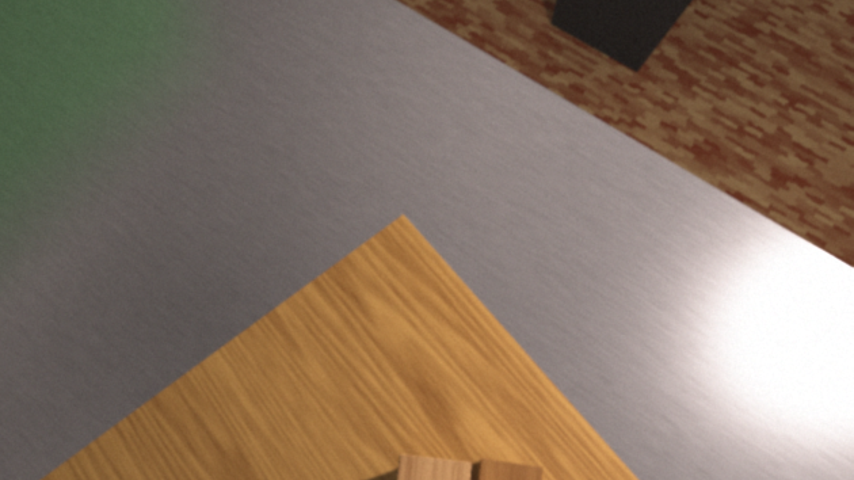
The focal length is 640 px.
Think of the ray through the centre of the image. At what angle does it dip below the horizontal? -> 66 degrees
